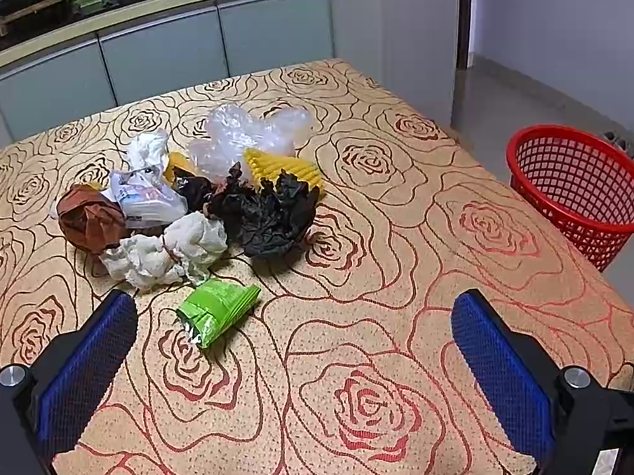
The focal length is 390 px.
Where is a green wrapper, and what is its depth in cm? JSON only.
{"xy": [216, 307], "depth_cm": 24.3}
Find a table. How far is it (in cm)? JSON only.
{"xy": [419, 273], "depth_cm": 27.8}
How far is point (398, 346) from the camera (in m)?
0.231
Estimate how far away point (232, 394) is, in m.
0.216
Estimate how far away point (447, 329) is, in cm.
23.5
